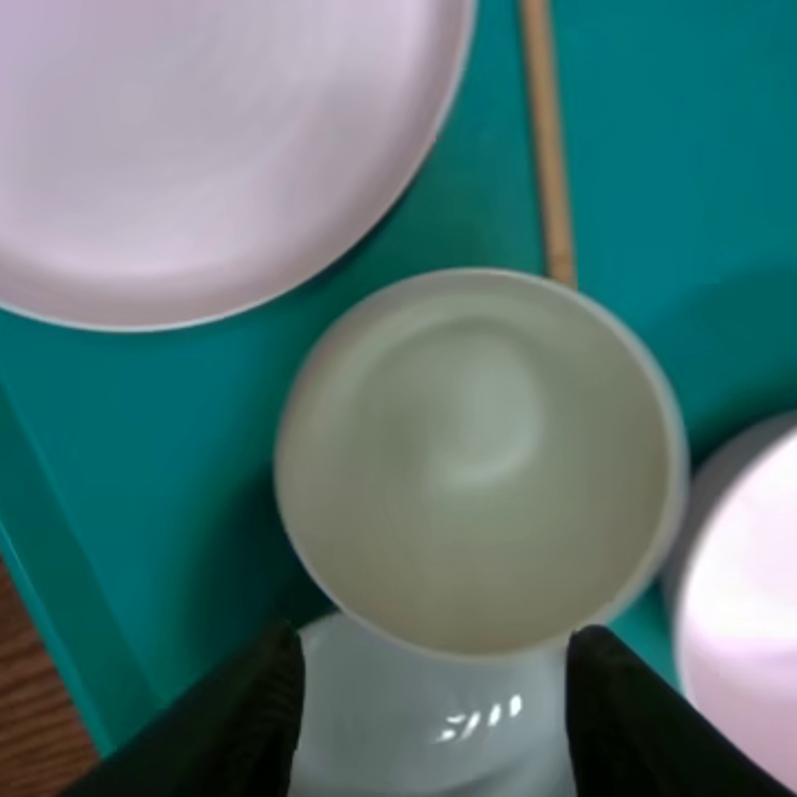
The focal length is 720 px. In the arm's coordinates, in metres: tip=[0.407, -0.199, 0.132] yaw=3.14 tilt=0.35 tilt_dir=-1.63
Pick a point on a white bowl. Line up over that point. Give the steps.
White bowl: at (443, 530)
Going straight down, the gripper lands at: (427, 541)
Gap right in the image ≈ 0.003 m
Gap up in the image ≈ 0.002 m
Image right, in the arm's axes = (cos(yaw), sin(yaw)) = (cos(3.14), sin(3.14)) = (-1.000, 0.002)
Image up, in the arm's axes = (-sin(yaw), cos(yaw)) = (-0.002, -1.000)
Move = gap right · image right + gap up · image up = 0.003 · (-1.000, 0.002) + 0.002 · (-0.002, -1.000) = (-0.003, -0.002) m
Target = tip + move = (0.407, -0.199) + (-0.003, -0.002) = (0.404, -0.201) m
Length of the move = √((-0.003)² + (-0.002)²) = 0.004 m
Already lined up (within 0.02 m)? 0.004 < 0.02, so yes
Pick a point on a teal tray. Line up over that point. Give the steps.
Teal tray: at (105, 428)
Going straight down, the gripper lands at: (427, 541)
Gap right in the image ≈ -0.100 m
Gap up in the image ≈ 0.010 m
Image right, in the arm's axes = (cos(yaw), sin(yaw)) = (cos(3.14), sin(3.14)) = (-1.000, 0.002)
Image up, in the arm's axes = (-sin(yaw), cos(yaw)) = (-0.002, -1.000)
Move = gap right · image right + gap up · image up = -0.100 · (-1.000, 0.002) + 0.010 · (-0.002, -1.000) = (0.100, -0.010) m
Target = tip + move = (0.407, -0.199) + (0.100, -0.010) = (0.507, -0.209) m
Length of the move = √(0.100² + (-0.010)²) = 0.100 m
Already lined up (within 0.02 m)? 0.100 ≥ 0.02, so no
